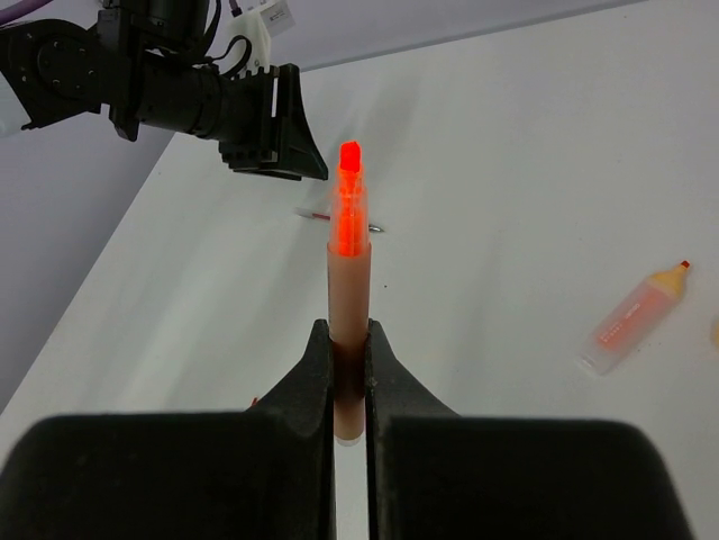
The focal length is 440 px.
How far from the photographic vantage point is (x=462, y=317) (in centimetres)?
37.3

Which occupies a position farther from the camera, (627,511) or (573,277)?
(573,277)

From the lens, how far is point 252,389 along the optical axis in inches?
17.22

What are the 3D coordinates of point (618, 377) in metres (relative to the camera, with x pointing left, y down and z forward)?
(-0.179, 0.073, 0.299)

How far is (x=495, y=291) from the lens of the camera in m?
0.37

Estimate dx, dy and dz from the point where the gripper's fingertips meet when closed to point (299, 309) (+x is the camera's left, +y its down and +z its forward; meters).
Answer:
(0.059, 0.020, 0.312)

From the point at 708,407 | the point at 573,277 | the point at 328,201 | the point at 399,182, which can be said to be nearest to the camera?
the point at 708,407

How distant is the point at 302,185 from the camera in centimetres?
55.9

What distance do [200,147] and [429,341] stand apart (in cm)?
55.3

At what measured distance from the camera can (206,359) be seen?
19.21 inches

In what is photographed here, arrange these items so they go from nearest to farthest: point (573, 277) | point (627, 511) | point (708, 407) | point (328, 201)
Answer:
point (627, 511) < point (708, 407) < point (573, 277) < point (328, 201)

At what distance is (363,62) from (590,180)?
0.39 metres

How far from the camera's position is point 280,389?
0.292 feet

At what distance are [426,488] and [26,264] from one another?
836 mm

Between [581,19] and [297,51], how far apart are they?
1.390 ft

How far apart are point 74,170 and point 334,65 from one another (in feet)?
1.52

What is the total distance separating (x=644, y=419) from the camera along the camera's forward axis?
28.1 cm

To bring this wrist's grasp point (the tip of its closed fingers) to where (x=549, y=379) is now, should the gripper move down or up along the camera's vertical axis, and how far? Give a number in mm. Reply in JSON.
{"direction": "down", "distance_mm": 59}

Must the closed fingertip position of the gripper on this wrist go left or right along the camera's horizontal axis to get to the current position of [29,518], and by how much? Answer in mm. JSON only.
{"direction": "left", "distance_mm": 21}

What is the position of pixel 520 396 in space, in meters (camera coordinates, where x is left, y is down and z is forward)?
(-0.120, 0.092, 0.322)

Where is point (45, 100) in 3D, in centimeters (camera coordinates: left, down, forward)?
(20.6, -11.2, 28.6)

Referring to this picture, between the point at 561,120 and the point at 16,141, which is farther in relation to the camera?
the point at 16,141

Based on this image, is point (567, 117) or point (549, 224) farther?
point (567, 117)

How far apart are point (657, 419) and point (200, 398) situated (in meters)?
0.41

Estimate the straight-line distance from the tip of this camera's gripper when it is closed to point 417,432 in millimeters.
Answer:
116

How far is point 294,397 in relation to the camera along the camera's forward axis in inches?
3.31

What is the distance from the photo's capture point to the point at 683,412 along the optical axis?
0.27 m
